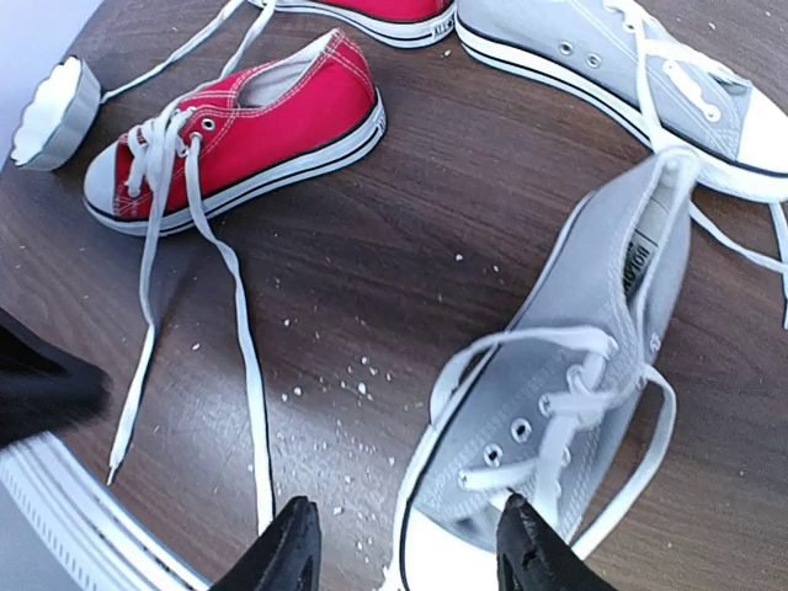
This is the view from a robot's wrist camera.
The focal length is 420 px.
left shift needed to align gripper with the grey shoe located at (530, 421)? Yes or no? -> no
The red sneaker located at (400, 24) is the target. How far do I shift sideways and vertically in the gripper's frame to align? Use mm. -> 2 millimetres to the left and 156 millimetres up
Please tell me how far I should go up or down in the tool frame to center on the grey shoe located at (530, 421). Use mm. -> 27 millimetres down
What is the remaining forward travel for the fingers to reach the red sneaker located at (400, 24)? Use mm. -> 232 millimetres
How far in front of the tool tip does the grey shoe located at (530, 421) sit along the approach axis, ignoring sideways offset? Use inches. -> 2.6 inches
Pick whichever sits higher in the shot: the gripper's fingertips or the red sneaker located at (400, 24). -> the red sneaker located at (400, 24)
